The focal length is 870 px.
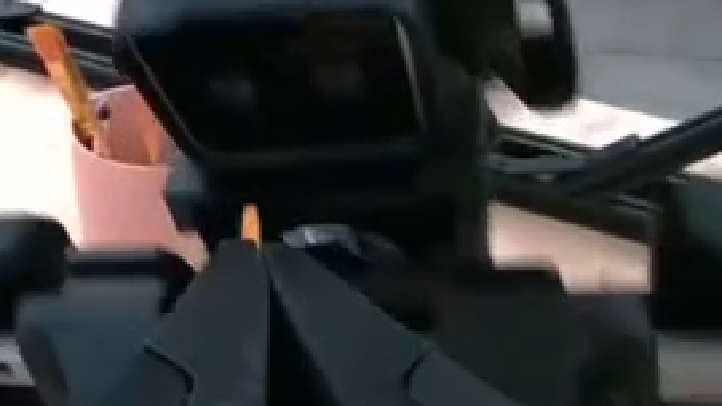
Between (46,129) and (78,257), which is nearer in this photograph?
(78,257)

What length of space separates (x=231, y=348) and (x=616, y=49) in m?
3.224

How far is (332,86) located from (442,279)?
0.041 meters

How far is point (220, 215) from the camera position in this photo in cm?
15.9

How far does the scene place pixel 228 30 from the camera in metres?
0.124

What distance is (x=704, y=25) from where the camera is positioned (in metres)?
3.416

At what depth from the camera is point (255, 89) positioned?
0.440 feet

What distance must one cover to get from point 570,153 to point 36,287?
53.5cm

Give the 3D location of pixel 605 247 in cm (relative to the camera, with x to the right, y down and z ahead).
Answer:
(15.0, 2.7, 59.4)

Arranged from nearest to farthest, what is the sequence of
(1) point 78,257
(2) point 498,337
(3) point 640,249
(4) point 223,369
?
(4) point 223,369 < (2) point 498,337 < (1) point 78,257 < (3) point 640,249

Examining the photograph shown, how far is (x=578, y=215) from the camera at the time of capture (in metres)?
0.610

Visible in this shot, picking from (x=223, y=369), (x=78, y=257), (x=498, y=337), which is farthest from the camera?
(x=78, y=257)

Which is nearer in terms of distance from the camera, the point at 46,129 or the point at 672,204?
the point at 672,204

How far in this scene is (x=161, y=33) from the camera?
0.124 m

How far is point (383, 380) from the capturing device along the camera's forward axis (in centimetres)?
7.2

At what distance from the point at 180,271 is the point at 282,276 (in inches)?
2.65

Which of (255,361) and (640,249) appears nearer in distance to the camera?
(255,361)

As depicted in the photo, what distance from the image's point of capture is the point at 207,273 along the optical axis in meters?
0.094

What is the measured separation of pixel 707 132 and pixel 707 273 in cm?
46.2

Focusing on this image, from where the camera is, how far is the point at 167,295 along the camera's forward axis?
0.488 feet

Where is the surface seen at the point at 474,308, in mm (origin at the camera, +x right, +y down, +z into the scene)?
(16, 16, 140)

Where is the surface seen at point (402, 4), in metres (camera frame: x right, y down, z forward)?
(0.005, -0.028, 0.124)
